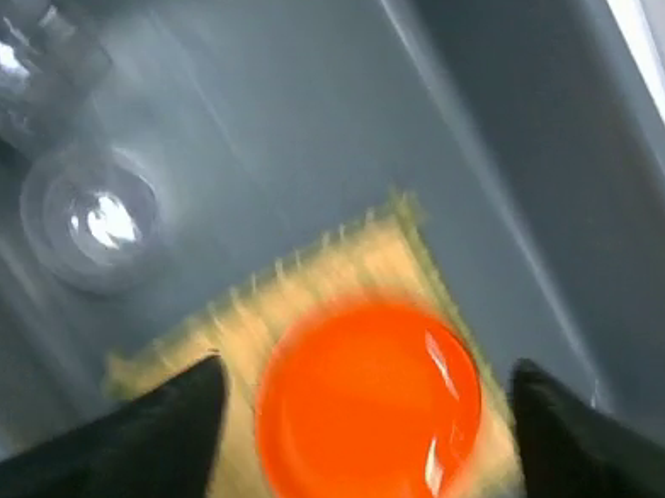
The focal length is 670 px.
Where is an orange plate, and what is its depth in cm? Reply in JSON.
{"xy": [368, 400], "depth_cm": 41.9}
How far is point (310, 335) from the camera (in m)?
0.413
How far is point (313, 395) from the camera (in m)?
0.408
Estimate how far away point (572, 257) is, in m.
0.467
